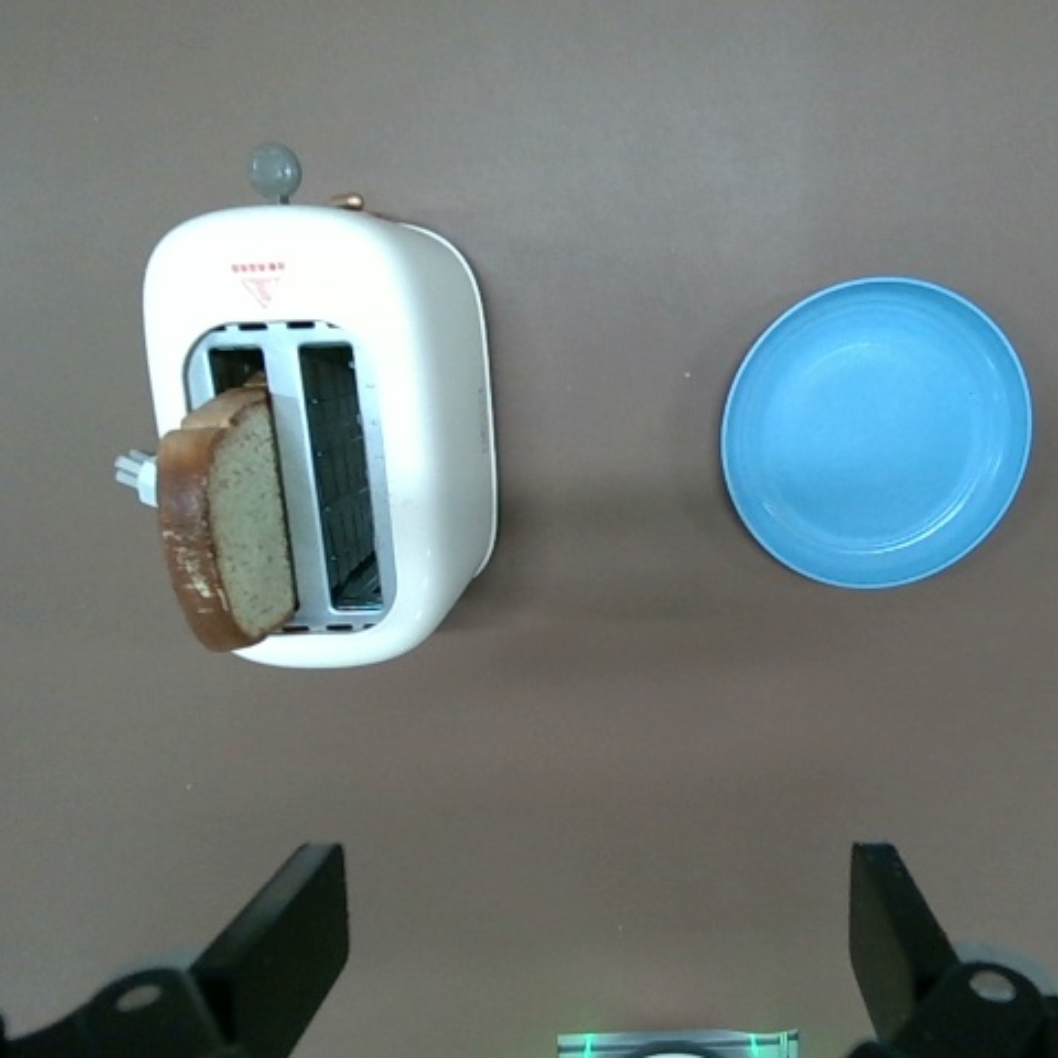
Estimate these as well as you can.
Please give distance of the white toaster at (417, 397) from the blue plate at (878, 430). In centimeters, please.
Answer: 30.2 centimeters.
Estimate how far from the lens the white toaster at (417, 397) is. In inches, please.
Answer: 15.9 inches.
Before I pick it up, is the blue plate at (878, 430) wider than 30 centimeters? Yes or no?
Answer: No.
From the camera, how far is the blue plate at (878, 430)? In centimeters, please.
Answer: 56.0 centimeters.
